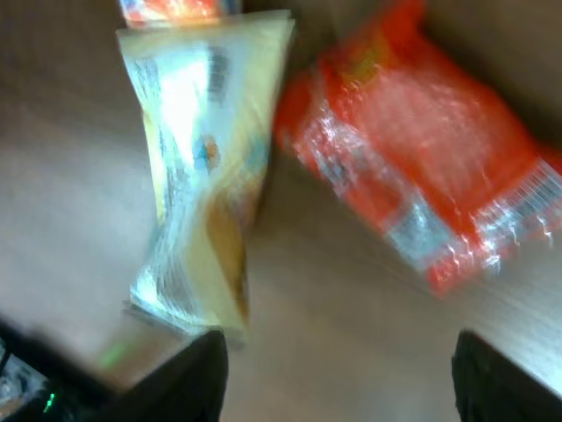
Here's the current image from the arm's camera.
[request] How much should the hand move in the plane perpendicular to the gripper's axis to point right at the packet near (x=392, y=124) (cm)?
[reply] 2.6cm right / 3.1cm up
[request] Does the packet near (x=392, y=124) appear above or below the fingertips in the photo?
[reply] above
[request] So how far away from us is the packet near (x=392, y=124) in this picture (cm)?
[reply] 18.7cm
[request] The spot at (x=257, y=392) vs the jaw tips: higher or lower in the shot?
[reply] lower
